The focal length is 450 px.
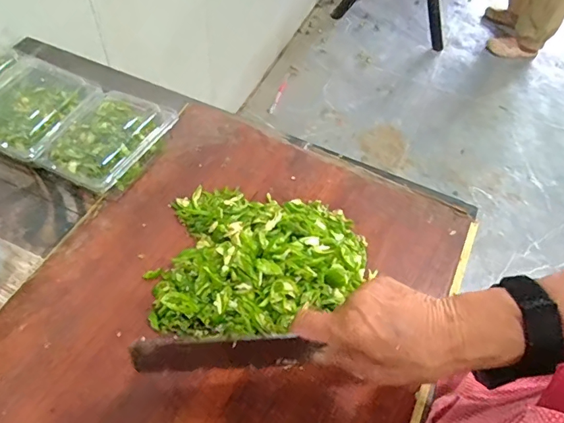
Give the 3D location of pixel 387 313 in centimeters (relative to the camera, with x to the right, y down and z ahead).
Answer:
(7.6, 7.3, 32.5)

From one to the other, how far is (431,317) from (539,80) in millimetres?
2229

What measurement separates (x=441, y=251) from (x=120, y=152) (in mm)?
391

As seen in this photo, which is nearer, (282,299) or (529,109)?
(282,299)

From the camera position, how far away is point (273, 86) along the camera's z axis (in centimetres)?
188.8

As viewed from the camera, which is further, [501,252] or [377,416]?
[501,252]

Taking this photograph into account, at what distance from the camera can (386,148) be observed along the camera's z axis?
1796 millimetres

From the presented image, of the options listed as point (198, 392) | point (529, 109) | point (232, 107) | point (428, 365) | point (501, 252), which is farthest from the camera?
point (529, 109)

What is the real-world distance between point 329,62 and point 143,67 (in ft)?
3.31

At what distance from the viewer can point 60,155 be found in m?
0.52

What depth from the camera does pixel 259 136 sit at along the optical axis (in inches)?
23.70

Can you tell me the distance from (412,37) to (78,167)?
2.04 m

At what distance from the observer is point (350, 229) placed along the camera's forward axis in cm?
51.7

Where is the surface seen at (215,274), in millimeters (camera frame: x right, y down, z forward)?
(-65, 61, 444)

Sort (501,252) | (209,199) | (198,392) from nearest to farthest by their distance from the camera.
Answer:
(198,392)
(209,199)
(501,252)

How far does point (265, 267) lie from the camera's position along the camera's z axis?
1.466 ft

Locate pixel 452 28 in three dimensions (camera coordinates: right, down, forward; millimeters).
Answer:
(861, -924, 2289)

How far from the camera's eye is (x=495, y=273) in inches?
57.49

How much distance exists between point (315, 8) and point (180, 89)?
123.0 centimetres

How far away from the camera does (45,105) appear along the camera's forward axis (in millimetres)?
568

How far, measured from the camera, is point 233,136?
0.60 m

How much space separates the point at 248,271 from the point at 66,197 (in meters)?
0.26

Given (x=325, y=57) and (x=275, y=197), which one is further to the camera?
(x=325, y=57)
